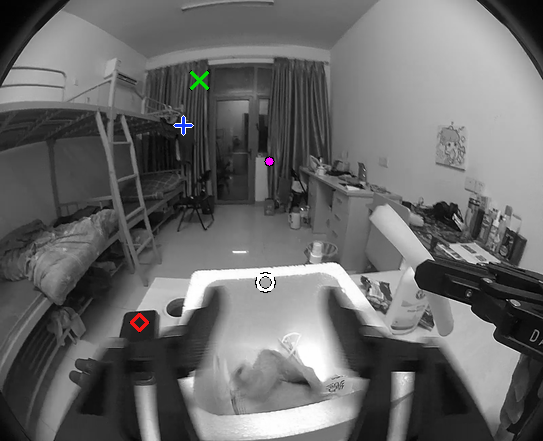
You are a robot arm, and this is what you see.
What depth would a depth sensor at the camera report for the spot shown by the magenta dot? Close to 3.37 m.
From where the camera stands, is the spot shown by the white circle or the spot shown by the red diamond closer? Closer: the spot shown by the white circle
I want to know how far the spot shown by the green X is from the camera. Looks like 2.66 m.
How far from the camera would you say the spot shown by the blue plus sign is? Its depth is about 2.66 m.
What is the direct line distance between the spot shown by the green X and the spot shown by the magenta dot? About 1.97 m apart.
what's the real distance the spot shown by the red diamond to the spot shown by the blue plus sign About 3.20 m apart.
